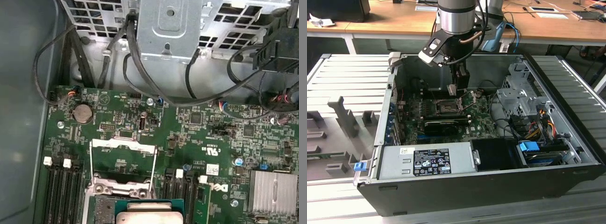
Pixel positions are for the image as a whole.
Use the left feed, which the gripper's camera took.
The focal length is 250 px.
<question>Planning a pinch grasp on the finned silver heat sink located at (271,194): how wide is it? Use inches.</question>
<answer>Roughly 1.8in</answer>
<question>For this image, determine the depth of the cpu cover located at (123,144). Use inches.</question>
<answer>Roughly 10.4in</answer>
<question>Say the depth of the finned silver heat sink located at (271,194). Use inches.</question>
<answer>Roughly 9.8in</answer>
